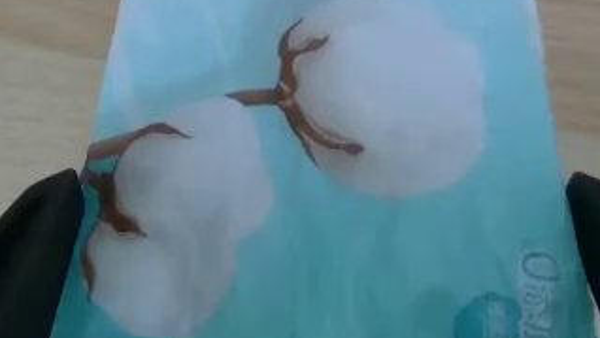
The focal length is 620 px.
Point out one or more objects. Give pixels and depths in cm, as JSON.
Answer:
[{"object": "pack", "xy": [342, 261], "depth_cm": 10.6}]

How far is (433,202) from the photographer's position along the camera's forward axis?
0.365ft

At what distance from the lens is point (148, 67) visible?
0.129m

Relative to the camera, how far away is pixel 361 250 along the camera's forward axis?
10.7 centimetres

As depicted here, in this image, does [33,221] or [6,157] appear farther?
[6,157]

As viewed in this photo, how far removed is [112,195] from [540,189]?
79 mm

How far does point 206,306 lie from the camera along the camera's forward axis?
0.103m

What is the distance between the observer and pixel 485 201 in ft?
0.367

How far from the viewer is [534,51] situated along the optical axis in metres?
0.130

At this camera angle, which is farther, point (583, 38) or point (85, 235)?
point (583, 38)

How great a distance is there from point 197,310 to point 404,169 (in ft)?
0.149

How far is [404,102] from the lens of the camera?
0.402 ft

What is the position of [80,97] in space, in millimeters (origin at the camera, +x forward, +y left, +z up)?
(212, 76, 24)

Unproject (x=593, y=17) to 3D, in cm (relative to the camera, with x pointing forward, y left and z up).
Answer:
(22.2, -10.1, 5.2)

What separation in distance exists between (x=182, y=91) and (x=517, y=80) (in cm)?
6.7

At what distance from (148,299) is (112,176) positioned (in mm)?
26

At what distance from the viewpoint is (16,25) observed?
0.758 feet

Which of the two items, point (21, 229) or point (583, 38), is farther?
point (583, 38)
